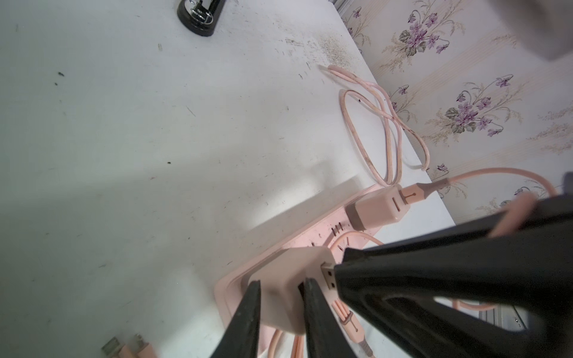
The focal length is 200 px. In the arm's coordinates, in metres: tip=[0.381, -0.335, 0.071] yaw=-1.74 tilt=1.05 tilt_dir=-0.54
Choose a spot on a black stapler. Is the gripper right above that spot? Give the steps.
Black stapler: at (200, 15)
Where the gripper would land: (283, 290)
Gap right in the picture ≈ -0.069 m
Gap up in the picture ≈ 0.237 m
Picture right, in the arm's axes = (cos(yaw), sin(yaw)) = (cos(-1.74), sin(-1.74)) = (-0.168, -0.986)
Picture up, in the arm's axes = (-sin(yaw), cos(yaw)) = (0.986, -0.168)
Move = gap right × picture right + gap up × picture up = -0.069 × (-0.168, -0.986) + 0.237 × (0.986, -0.168) = (0.245, 0.028) m
Target = tip + move = (0.381, -0.335) + (0.245, 0.028) = (0.626, -0.307) m
Length of the move = √(0.245² + 0.028²) = 0.247 m
Lined up (within 0.02 m)? 0.247 ≥ 0.02, so no
